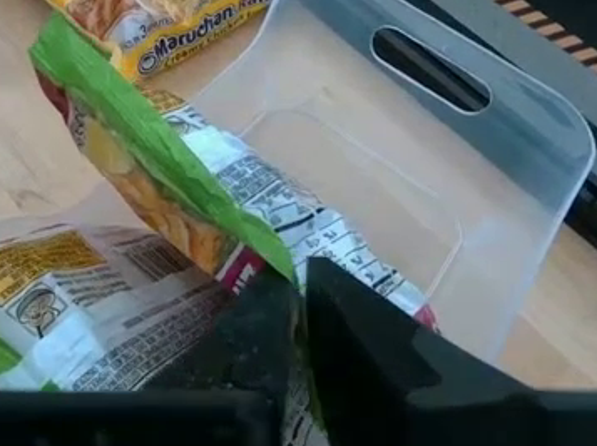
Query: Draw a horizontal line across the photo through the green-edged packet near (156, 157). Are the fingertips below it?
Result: Yes.
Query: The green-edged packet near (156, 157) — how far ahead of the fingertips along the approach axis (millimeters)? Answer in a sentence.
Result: The green-edged packet near (156, 157) lies ahead of the gripper tips, along the gripper axis, by 16 mm.
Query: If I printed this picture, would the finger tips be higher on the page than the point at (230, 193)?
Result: No.
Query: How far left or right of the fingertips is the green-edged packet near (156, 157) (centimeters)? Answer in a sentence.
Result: Centering the tool tip on the green-edged packet near (156, 157) calls for a sideways translation of 2.9 cm to the left.
